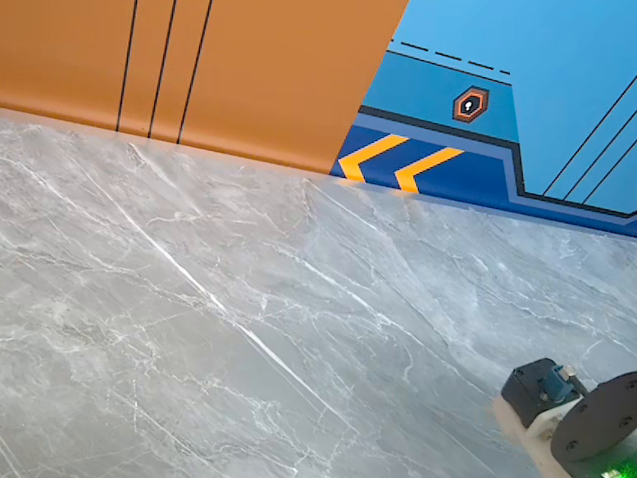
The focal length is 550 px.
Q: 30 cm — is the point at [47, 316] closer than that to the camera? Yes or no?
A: no
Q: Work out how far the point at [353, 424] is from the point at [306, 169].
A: Somewhere around 36.1 cm.
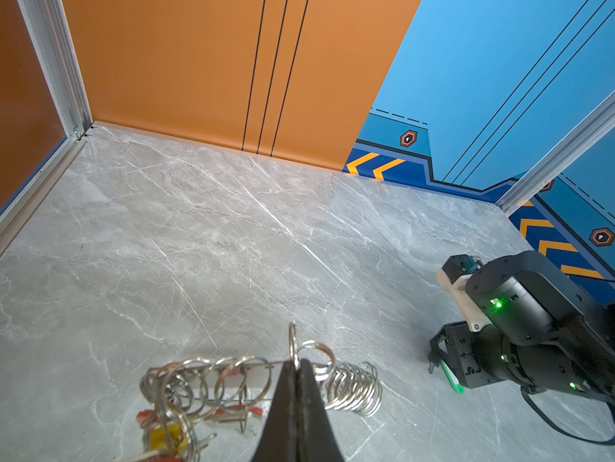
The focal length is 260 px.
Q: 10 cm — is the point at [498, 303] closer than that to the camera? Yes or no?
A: no
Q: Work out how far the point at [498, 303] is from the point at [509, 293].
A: Somewhere around 1.4 cm.
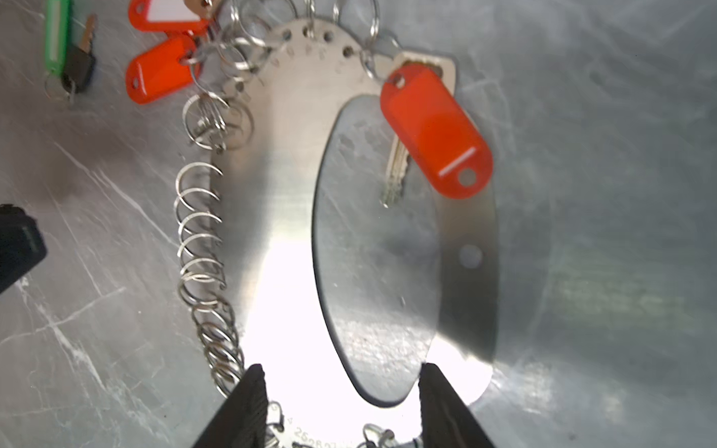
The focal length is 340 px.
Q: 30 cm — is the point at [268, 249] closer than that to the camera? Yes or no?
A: yes
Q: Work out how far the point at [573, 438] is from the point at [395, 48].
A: Somewhere around 14.0 cm.
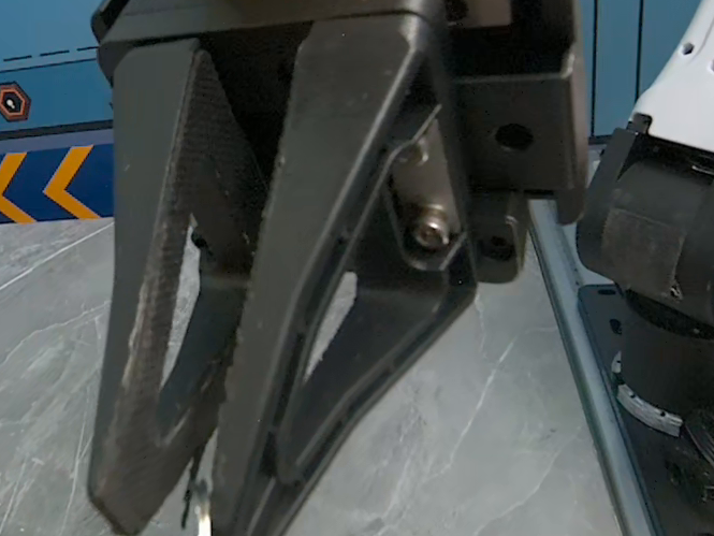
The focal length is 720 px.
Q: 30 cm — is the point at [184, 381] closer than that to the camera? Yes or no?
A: yes
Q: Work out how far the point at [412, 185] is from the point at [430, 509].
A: Somewhere around 30.0 cm.
